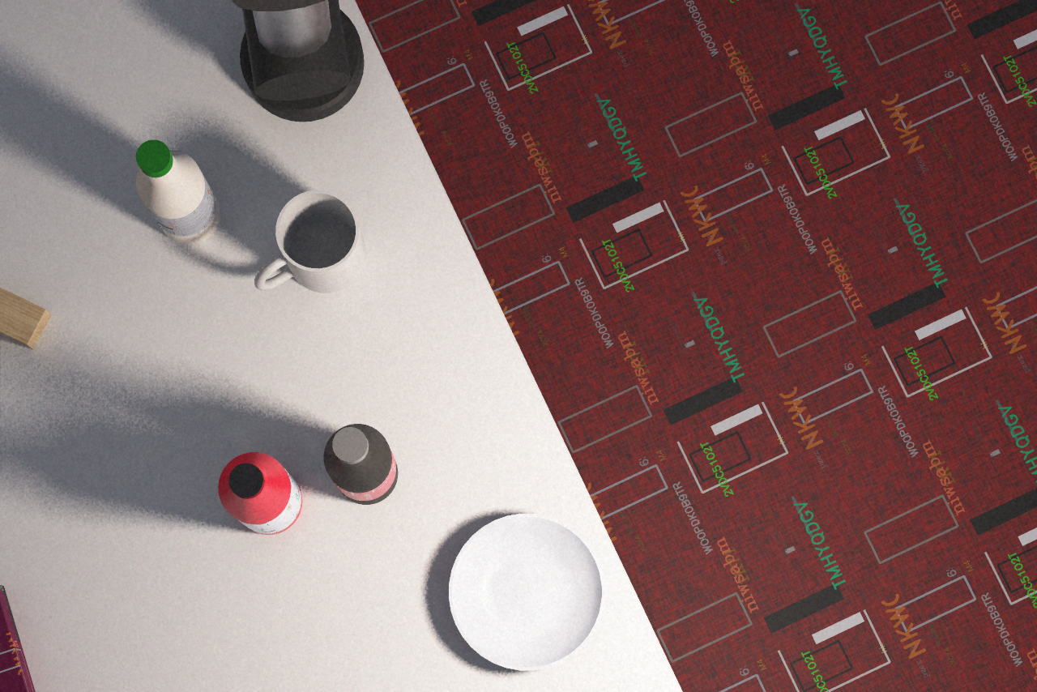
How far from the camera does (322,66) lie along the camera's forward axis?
2.094m

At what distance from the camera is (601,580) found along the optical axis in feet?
6.941

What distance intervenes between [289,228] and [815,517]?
2.966ft

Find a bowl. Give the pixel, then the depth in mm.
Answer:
[527,591], 2143 mm

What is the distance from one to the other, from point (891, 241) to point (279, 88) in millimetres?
988

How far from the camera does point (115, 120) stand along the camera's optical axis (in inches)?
87.39

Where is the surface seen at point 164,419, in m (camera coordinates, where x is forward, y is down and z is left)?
(2.172, 0.070, 0.338)

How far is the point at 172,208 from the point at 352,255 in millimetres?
171

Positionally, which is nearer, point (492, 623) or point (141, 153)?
point (141, 153)

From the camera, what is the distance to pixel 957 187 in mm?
2839

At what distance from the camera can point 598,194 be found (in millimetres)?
2836

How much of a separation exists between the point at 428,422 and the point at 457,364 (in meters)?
0.063

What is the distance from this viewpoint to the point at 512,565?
7.043ft

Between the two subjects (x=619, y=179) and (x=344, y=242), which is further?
(x=619, y=179)

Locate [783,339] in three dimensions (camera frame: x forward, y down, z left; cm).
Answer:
(280.7, -0.9, -32.8)

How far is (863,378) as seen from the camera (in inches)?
110.21

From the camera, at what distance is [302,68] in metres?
2.087

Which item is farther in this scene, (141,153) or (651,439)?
(651,439)
